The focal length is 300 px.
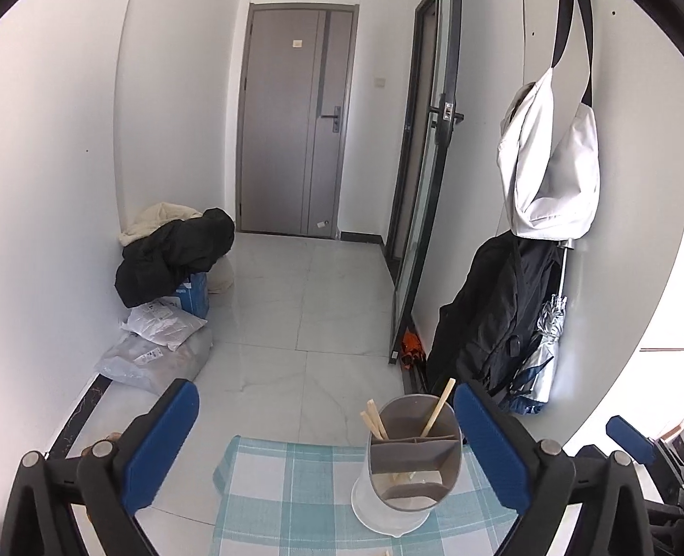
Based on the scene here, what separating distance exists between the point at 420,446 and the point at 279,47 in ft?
8.27

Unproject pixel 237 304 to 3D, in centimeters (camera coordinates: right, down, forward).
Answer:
(-53.2, 13.2, 148.2)

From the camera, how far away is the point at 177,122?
1.27 metres

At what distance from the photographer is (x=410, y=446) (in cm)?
28.7

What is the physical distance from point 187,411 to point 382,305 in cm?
158.5

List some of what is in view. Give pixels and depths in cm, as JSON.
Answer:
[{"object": "hanging black jacket", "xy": [498, 313], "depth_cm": 46.5}, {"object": "white utensil holder", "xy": [405, 471], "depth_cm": 30.3}, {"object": "white bag", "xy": [547, 171], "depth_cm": 42.2}, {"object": "teal checked cloth", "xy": [296, 530], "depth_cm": 28.2}]

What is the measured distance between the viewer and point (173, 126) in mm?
1245

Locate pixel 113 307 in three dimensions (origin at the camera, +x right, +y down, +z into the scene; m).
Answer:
(-0.869, 0.096, 0.918)

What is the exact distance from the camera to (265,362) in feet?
3.73

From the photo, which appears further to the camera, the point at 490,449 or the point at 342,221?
the point at 342,221

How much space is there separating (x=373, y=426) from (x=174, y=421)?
0.24 meters

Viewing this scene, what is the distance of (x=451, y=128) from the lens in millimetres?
795

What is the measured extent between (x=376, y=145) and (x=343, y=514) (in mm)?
2296

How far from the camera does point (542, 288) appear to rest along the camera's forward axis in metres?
0.45

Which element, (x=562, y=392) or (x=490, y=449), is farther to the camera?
(x=562, y=392)

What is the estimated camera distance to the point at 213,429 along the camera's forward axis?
81.6cm

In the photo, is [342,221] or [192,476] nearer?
[192,476]

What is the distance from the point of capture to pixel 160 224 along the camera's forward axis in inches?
39.75
